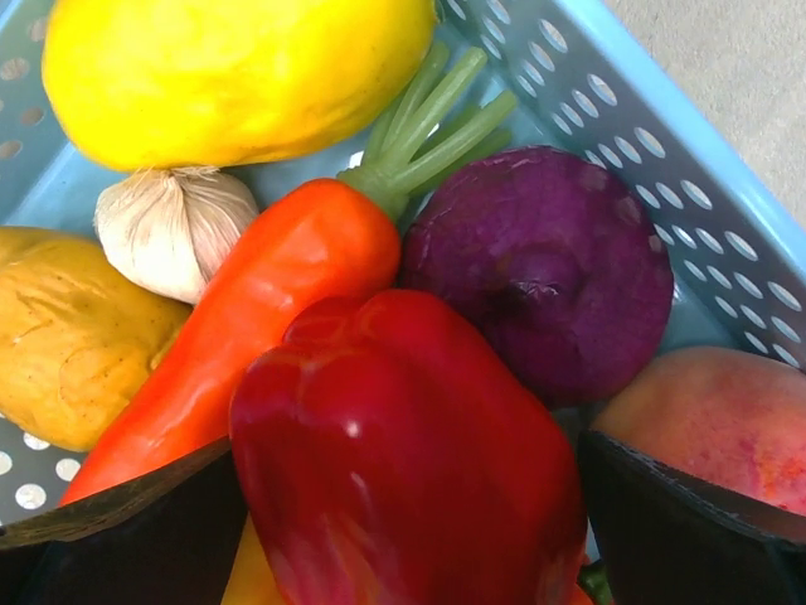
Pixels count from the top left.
- What side-to-side motion aligns the claw with the peach in cm?
- 7.8cm right
- What side-to-side motion aligns the claw with the carrot located at (x=317, y=248) in cm?
- 2.5cm left
- Give the along-axis distance from the fingertip plane to the carrot located at (x=317, y=248). In cm, please.
- approx. 3.6cm
